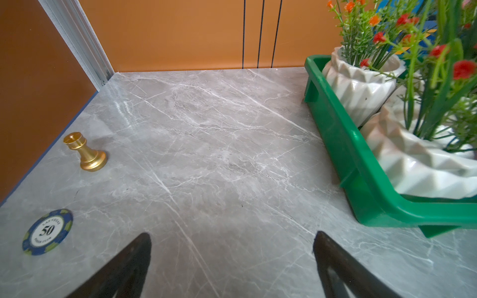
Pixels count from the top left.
<question>Is the gripper going to be short of the potted gypsophila seen at column 419, row 135 even after moving 13 cm in the direction it points? (Y/N)</question>
<answer>N</answer>
<question>Report the depth value at the blue poker chip seen at column 47, row 233. [cm] Number only.</question>
<answer>16.6</answer>
<question>side-to-side offset of the potted gypsophila seen at column 419, row 135 from fingertips
[cm]</question>
<answer>right by 14.1</answer>
<question>What lateral offset separates the blue poker chip seen at column 47, row 233 from the gripper's fingertips? [cm]</question>
<answer>left by 18.6</answer>
